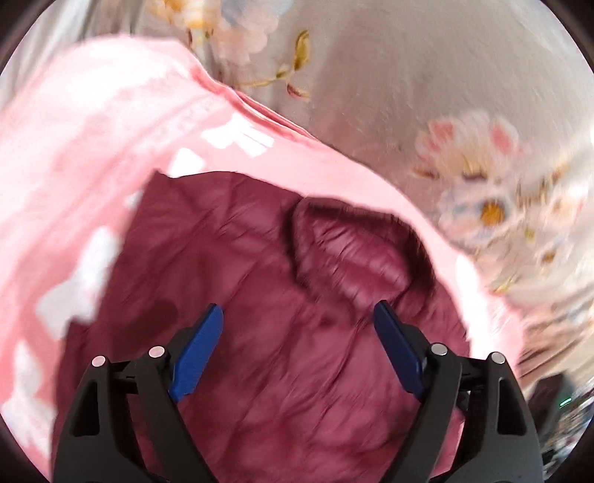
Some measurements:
- depth at the maroon quilted puffer jacket located at 260,334: 18.7 centimetres
- the surface at 337,424 vs the surface at 358,252 farther: the surface at 358,252
- the surface at 359,186 range from camera: 36.6 centimetres
- camera-to-surface at 340,47 distance: 22.9 centimetres
